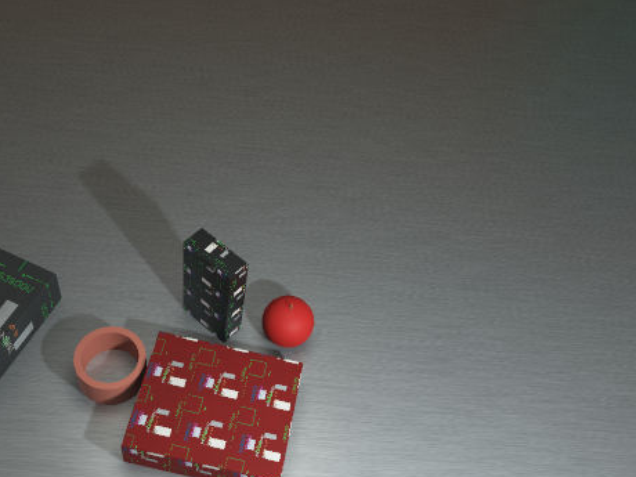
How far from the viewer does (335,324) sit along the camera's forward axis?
110.3 cm

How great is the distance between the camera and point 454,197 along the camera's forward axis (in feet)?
4.257

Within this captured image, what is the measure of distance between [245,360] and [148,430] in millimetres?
159

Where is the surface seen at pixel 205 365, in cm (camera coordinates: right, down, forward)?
(-15.0, 16.9, 96.6)

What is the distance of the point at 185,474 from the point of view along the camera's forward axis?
924 mm

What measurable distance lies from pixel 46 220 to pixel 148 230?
16.1 centimetres

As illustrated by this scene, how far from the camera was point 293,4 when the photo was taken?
1.566 m

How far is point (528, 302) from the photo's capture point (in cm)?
118.2

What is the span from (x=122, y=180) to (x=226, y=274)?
1.240ft

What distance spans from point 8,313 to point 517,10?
1.256 m

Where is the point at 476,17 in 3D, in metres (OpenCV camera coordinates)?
(0.338, -0.474, 1.629)

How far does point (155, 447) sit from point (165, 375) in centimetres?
9.9

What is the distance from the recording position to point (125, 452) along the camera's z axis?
89.9 centimetres

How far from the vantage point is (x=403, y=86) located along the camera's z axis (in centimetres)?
145.7

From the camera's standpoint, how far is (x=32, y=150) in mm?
1222

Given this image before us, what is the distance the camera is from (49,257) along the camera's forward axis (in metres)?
1.097

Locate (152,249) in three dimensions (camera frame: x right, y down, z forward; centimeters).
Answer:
(-25.8, 1.7, 113.5)

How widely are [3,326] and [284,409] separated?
38.6 centimetres
